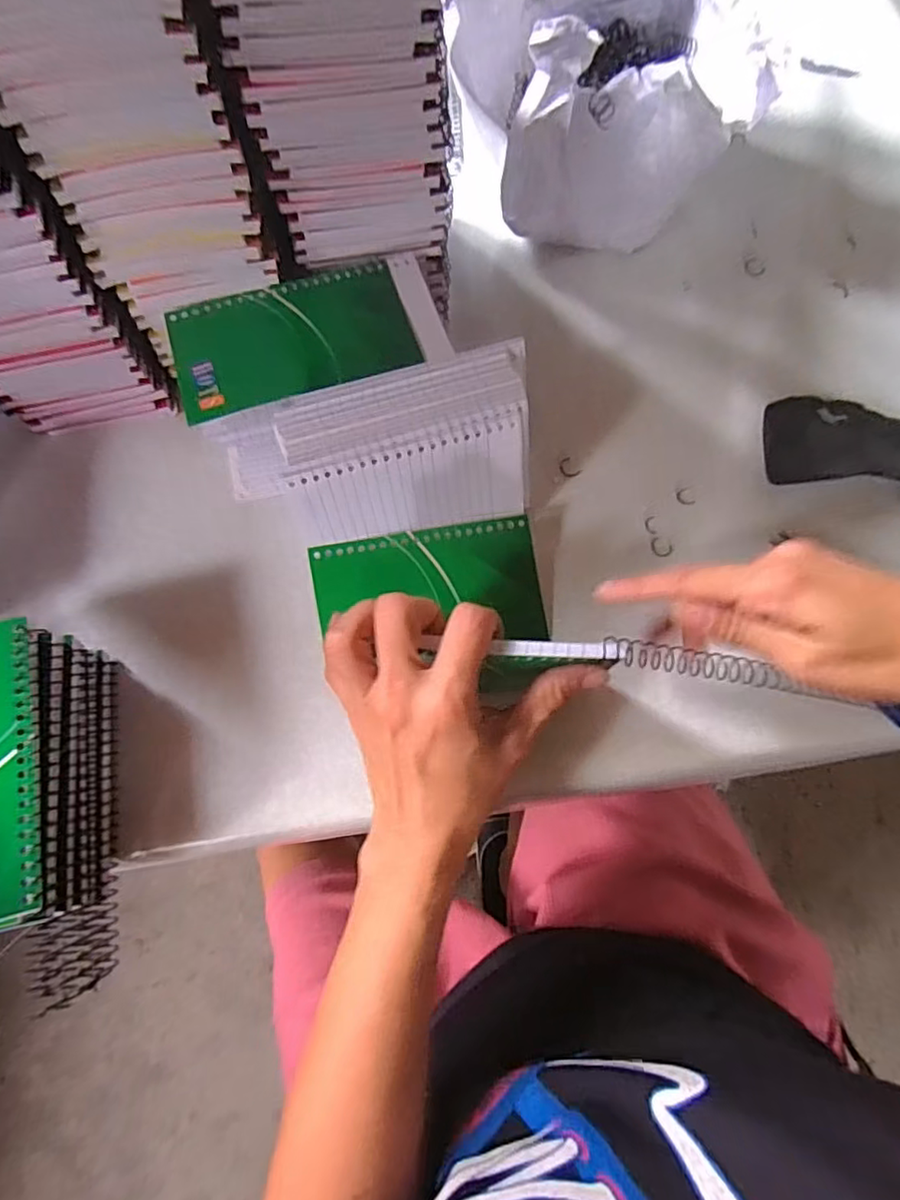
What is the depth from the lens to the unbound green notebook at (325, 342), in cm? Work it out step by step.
Edges: (175, 371), (432, 300)
Physical size across the line of sight ≈ 14.9 cm
Apparent size = √((432 - 175)² + (371 - 300)²) = 267 px
Focal length ≈ 600 px
Distance from the camera = focal length × physical size / apparent size = 600 × 14.9 / 267 = 33.5 cm
